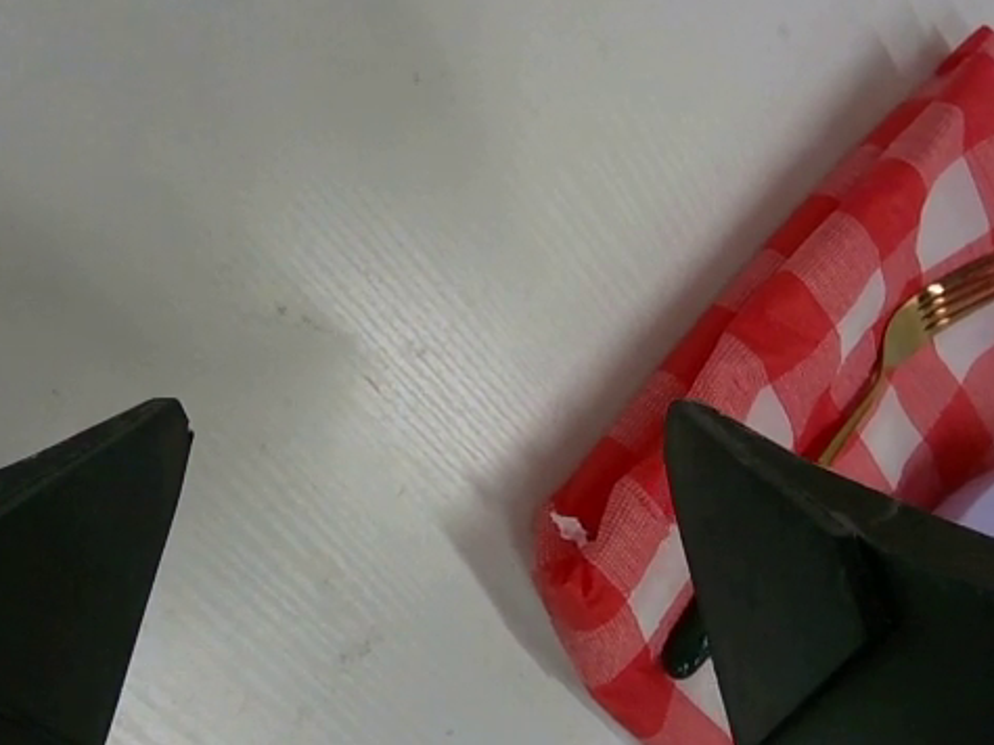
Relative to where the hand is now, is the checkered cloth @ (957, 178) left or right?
Pretty sure it's right.

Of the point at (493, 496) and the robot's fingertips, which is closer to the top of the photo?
The robot's fingertips are closer to the top edge than the point at (493, 496).

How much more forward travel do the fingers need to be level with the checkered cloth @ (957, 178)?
It's 12.3cm.

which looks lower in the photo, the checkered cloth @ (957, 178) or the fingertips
In the photo, the fingertips appear lower than the checkered cloth @ (957, 178).

